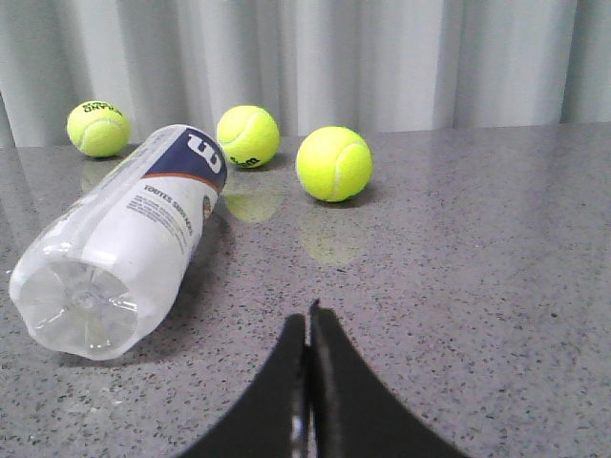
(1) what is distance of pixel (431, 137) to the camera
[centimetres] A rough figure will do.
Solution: ~62 centimetres
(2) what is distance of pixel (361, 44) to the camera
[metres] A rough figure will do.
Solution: ~0.61 metres
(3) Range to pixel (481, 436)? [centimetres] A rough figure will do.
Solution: ~19 centimetres
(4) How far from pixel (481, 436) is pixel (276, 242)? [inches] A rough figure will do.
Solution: ~8 inches
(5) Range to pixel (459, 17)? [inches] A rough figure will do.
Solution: ~23 inches
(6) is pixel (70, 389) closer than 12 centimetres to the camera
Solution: no
